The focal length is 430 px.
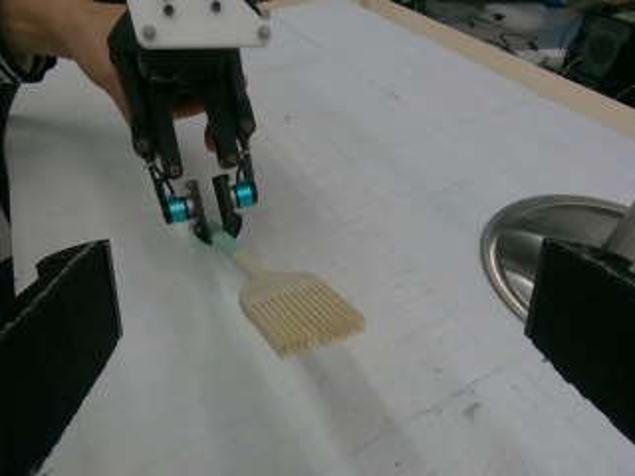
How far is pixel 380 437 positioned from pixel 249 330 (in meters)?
0.092

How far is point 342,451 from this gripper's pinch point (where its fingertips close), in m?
0.137

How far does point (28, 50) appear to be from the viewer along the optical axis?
0.300 metres

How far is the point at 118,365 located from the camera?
0.235m

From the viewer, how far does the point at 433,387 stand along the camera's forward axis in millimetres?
234

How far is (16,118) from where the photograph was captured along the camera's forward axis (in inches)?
16.89

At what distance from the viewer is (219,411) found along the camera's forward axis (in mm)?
220

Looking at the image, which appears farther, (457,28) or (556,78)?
(457,28)

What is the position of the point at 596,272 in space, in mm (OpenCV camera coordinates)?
(47, 6, 78)

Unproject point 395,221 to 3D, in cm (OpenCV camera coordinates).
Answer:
(5.7, -1.2, 32.4)

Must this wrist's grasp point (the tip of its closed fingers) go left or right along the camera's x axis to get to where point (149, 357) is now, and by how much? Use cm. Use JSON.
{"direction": "left", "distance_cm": 9.4}

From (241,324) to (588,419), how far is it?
0.610 feet

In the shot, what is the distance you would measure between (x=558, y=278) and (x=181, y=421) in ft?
0.637

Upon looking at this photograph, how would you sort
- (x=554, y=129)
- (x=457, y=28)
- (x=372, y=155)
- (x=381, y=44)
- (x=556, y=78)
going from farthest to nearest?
(x=457, y=28) → (x=381, y=44) → (x=556, y=78) → (x=554, y=129) → (x=372, y=155)

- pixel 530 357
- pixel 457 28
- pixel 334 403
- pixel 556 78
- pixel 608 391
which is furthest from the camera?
pixel 457 28

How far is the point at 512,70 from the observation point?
521 mm

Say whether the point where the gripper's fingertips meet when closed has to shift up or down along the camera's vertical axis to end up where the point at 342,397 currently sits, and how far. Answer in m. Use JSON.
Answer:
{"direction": "down", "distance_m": 0.078}

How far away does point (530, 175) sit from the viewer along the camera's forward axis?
0.365 m

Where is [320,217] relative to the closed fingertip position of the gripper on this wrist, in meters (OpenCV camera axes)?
(0.004, -0.022, 0.214)

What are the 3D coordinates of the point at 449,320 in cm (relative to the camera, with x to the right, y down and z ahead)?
(7.7, 4.9, 26.4)

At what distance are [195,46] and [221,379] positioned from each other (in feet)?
0.579

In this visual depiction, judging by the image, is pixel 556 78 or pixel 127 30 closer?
pixel 127 30

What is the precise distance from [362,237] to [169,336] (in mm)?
147

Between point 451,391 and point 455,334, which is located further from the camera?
point 455,334

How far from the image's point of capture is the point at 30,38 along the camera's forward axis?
0.952ft

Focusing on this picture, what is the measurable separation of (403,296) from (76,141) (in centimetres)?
33.8

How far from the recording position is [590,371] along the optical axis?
80mm
